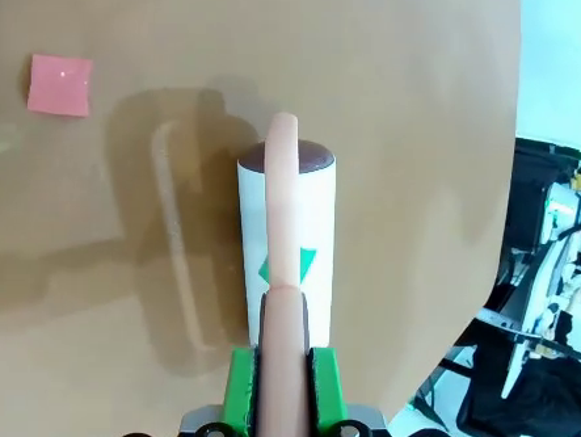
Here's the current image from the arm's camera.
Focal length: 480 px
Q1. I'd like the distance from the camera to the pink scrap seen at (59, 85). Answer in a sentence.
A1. From where the picture was taken, the pink scrap seen at (59, 85) is about 0.141 meters away.

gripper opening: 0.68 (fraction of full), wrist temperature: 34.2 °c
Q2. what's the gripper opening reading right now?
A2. 0.68 of full opening

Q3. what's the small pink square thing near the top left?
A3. it looks like a small pink packet or piece of wrapper.

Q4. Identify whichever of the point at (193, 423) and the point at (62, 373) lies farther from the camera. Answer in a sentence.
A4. For the point at (193, 423) versus the point at (62, 373), the deeper object is the point at (62, 373).

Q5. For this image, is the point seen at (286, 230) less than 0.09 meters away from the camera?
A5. no

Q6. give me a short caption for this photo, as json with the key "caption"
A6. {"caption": "a gripper with green jaws over a brown tabletop with a white cylinder on it"}

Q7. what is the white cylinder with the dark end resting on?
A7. it's on the brown table surface.

